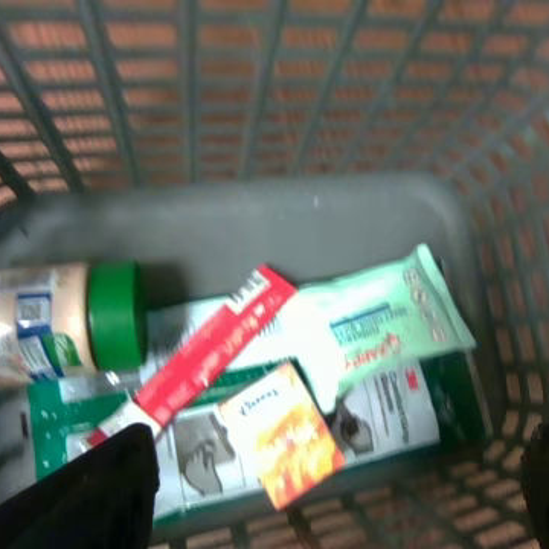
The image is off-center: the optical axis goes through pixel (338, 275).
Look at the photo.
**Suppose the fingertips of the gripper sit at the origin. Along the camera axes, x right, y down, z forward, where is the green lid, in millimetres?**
(-120, -16, 174)

